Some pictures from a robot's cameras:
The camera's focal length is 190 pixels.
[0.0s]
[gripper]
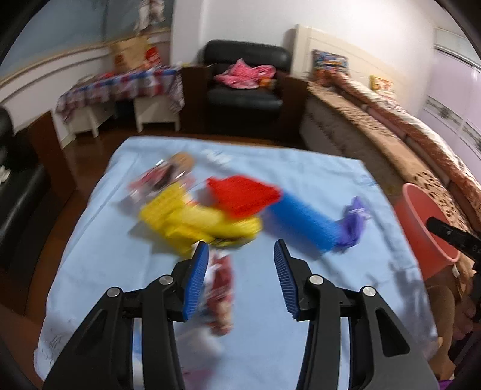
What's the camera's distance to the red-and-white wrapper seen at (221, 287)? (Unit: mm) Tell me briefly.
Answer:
Estimated at 145 mm.
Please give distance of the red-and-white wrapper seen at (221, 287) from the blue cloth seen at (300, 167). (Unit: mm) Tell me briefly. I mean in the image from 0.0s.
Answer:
The distance is about 251 mm.
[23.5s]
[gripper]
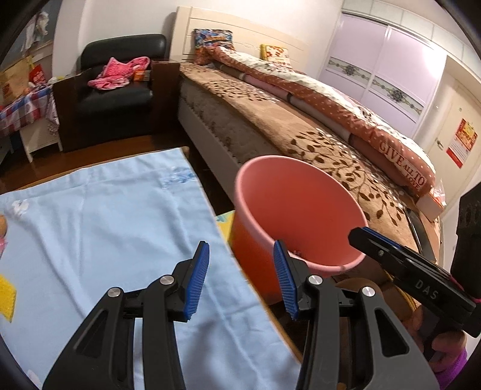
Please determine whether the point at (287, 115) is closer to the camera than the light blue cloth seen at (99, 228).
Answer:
Nope.
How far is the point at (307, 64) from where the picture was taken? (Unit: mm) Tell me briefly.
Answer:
2044 mm from the camera.
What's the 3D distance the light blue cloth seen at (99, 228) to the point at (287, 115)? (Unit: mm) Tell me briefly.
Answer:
Somewhere around 601 mm.
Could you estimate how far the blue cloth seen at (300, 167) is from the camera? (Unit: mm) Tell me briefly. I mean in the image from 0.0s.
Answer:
Estimated at 319 mm.
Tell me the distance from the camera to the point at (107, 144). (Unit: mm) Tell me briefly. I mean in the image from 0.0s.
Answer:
Approximately 1220 mm.
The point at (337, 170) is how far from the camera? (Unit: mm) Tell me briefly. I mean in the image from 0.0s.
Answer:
Depth: 327 mm.
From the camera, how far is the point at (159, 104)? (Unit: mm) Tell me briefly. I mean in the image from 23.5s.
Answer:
Maybe 1054 mm.
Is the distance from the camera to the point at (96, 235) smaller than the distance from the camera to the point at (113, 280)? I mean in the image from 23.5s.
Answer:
Nope.
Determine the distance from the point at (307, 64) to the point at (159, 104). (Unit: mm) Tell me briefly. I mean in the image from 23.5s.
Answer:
Estimated: 2240 mm.
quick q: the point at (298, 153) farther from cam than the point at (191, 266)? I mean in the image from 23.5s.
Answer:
Yep.
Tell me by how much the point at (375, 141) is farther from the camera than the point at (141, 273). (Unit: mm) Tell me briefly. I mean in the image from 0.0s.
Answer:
About 416 mm further away.
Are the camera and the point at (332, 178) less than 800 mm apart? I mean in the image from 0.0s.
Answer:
Yep.
